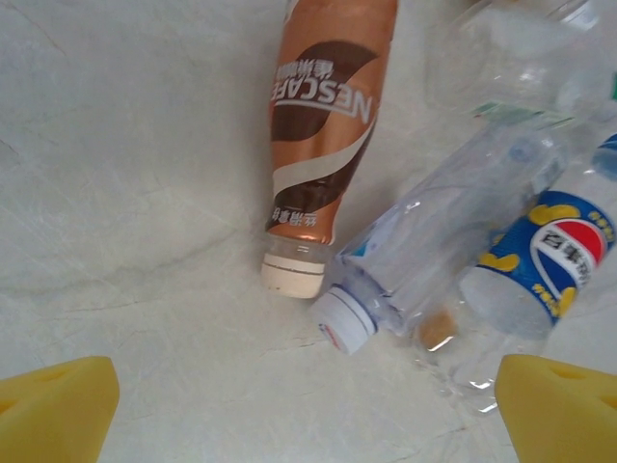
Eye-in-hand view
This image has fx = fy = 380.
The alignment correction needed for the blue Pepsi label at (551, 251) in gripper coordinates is 138 mm to the right and 29 mm down.
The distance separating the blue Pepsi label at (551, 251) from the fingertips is 182 mm.
